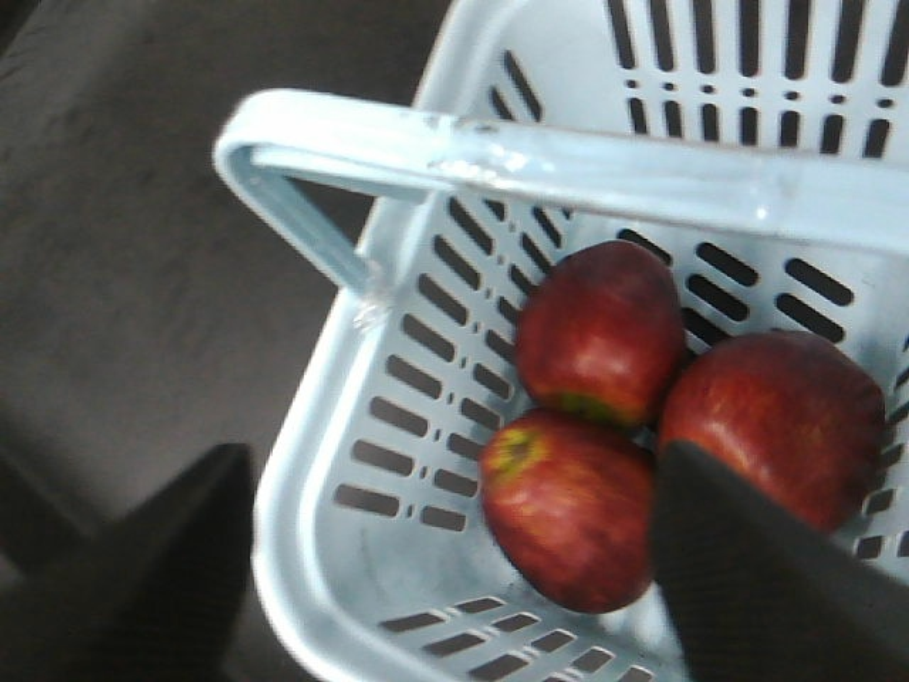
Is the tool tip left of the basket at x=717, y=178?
Yes
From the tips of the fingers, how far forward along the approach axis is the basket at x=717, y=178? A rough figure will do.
1 cm
